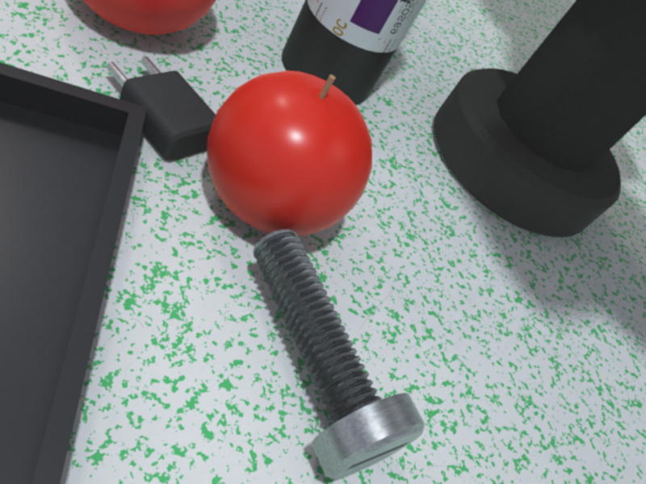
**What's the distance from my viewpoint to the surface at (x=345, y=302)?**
26.6 centimeters

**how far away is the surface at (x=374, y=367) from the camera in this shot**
25.1 centimeters

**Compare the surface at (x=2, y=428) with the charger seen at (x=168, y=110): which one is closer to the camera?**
the surface at (x=2, y=428)

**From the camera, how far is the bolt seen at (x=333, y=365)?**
21.1 centimeters

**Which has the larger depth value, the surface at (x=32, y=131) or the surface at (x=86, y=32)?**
the surface at (x=86, y=32)

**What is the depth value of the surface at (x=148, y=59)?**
29.4 centimeters

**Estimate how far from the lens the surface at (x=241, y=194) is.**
23.7 centimeters

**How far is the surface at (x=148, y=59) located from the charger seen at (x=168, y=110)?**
4.3 centimeters

